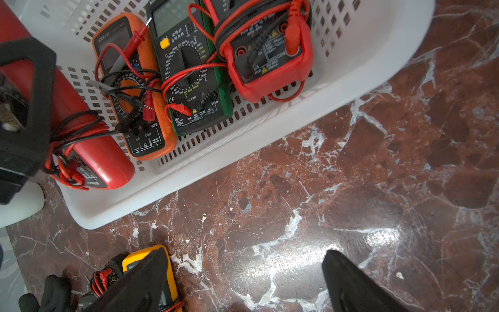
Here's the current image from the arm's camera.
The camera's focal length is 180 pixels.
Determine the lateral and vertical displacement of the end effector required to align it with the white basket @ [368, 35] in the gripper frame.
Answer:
The sideways and vertical offset from the gripper's axis to the white basket @ [368, 35] is 0.071 metres to the right and 0.101 metres up.
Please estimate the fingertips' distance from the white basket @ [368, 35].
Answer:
I'd put it at 0.137 metres.
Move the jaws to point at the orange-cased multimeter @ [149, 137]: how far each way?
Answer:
Approximately 0.129 metres to the left and 0.004 metres up.
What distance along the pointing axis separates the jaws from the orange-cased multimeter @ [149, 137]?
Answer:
Approximately 0.161 metres.
